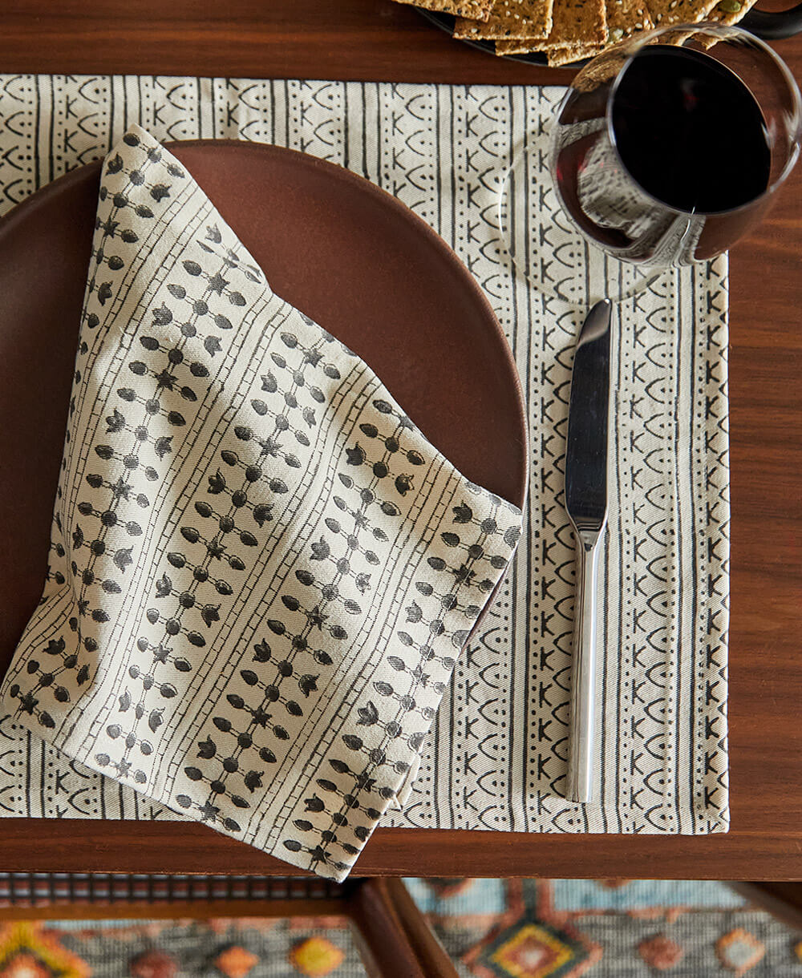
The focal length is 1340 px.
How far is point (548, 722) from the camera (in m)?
0.637
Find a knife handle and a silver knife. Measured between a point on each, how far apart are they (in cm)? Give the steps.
Knife handle: pixel (583, 674), depth ≈ 62.9 cm
Silver knife: pixel (585, 530), depth ≈ 63.3 cm
Offset in the image plane ≈ 6.7 cm
Depth offset = 63.3 − 62.9 = 0.4 cm
Total distance = √(offset in the image plane² + depth offset²) = √(6.7² + 0.4²) = 6.7 cm
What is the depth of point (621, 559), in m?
0.643
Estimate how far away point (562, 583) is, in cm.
63.8
